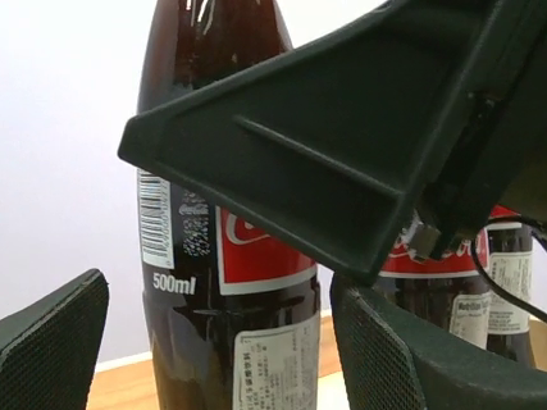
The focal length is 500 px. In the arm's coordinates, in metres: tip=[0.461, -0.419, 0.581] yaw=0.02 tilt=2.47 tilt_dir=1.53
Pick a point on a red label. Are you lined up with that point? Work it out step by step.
Red label: pixel (255, 263)
Spot straight below the gripper: (216, 282)
Error right in the image ~ 0.012 m
Error up in the image ~ 0.004 m
Image right, in the arm's axes = (cos(yaw), sin(yaw)) = (cos(0.02), sin(0.02)) = (1.000, 0.020)
Image up, in the arm's axes = (-sin(yaw), cos(yaw)) = (-0.020, 1.000)
Move = error right * image right + error up * image up = 0.012 * (1.000, 0.020) + 0.004 * (-0.020, 1.000) = (0.012, 0.004) m
New position = tip + move = (0.461, -0.419) + (0.012, 0.004) = (0.473, -0.415) m
Length of the move = sqrt(0.012**2 + 0.004**2) = 0.013 m
Lined up (within 0.02 m)? 0.013 < 0.02, so yes
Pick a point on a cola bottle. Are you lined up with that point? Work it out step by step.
Cola bottle: pixel (446, 292)
Spot straight below the gripper: (216, 282)
Error right in the image ~ 0.101 m
Error up in the image ~ 0.079 m
Image right, in the arm's axes = (cos(yaw), sin(yaw)) = (cos(0.02), sin(0.02)) = (1.000, 0.020)
Image up, in the arm's axes = (-sin(yaw), cos(yaw)) = (-0.020, 1.000)
Move = error right * image right + error up * image up = 0.101 * (1.000, 0.020) + 0.079 * (-0.020, 1.000) = (0.099, 0.081) m
New position = tip + move = (0.461, -0.419) + (0.099, 0.081) = (0.560, -0.338) m
Length of the move = sqrt(0.099**2 + 0.081**2) = 0.128 m
Lined up (within 0.02 m)? 0.128 >= 0.02, so no
